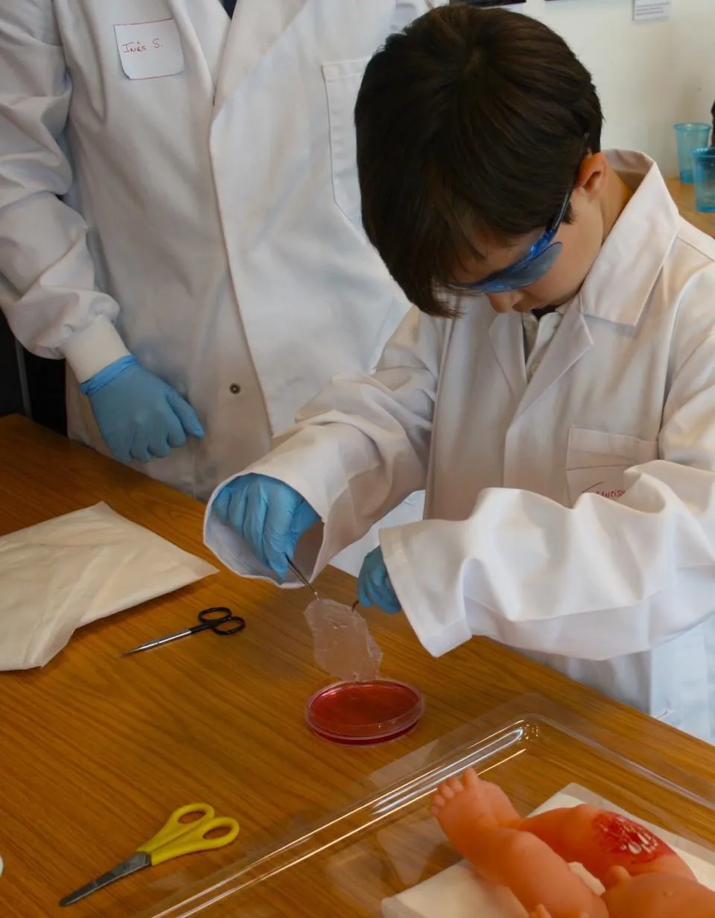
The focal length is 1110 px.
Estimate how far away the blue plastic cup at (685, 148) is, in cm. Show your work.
Opposite edges: (691, 121), (691, 183)
Real span across the line of sight ~ 15.8 cm
Span in the image = 183 - 121 = 62 px
Depth = focal length * real span / span in the image = 1110 * 15.8 / 62 = 282.9 cm
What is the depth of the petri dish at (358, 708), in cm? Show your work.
Opposite edges: (305, 716), (423, 709)
Real span across the line of sight ~ 10.4 cm
Span in the image = sqrt((423 - 305)**2 + (716 - 709)**2) = 118 px
Depth = focal length * real span / span in the image = 1110 * 10.4 / 118 = 97.8 cm
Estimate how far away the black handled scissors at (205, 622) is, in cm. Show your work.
Opposite edges: (123, 653), (244, 628)
Real span across the line of sight ~ 12.6 cm
Span in the image = sqrt((244 - 123)**2 + (653 - 628)**2) = 124 px
Depth = focal length * real span / span in the image = 1110 * 12.6 / 124 = 112.8 cm
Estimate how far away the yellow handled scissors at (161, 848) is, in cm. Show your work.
Opposite edges: (60, 899), (239, 831)
Real span across the line of sight ~ 14.4 cm
Span in the image = sqrt((239 - 60)**2 + (899 - 831)**2) = 191 px
Depth = focal length * real span / span in the image = 1110 * 14.4 / 191 = 83.7 cm
